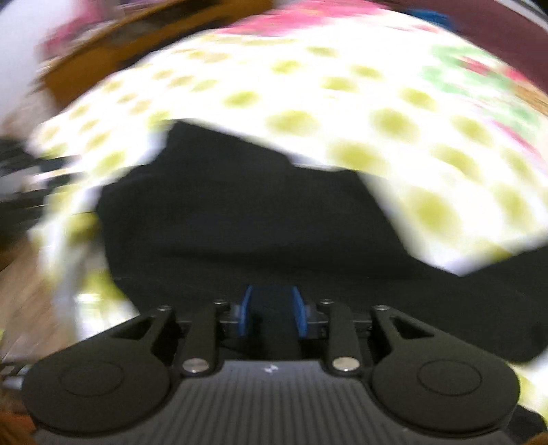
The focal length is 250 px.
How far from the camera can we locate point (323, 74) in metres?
0.380

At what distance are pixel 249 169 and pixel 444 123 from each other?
32.1 cm

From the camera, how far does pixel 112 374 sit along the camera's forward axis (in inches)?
1.87

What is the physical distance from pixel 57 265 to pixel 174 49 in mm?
683

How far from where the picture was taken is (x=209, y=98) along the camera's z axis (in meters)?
0.396

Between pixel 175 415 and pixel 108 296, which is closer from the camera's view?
pixel 175 415

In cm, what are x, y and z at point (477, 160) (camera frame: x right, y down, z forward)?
(30.1, -11.0, 27.7)

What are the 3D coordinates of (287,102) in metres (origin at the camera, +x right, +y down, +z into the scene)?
(0.023, -0.201, 0.350)

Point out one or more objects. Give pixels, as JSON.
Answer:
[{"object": "black pants", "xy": [247, 219]}]

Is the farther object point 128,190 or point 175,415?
point 128,190

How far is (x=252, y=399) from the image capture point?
4.8 centimetres

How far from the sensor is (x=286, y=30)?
1.856ft

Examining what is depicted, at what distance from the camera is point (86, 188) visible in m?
0.331

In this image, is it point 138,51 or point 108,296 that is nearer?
point 108,296

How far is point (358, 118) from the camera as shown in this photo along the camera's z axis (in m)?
0.319

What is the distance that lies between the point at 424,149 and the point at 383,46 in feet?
1.263

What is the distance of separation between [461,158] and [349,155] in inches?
6.95

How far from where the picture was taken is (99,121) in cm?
44.1
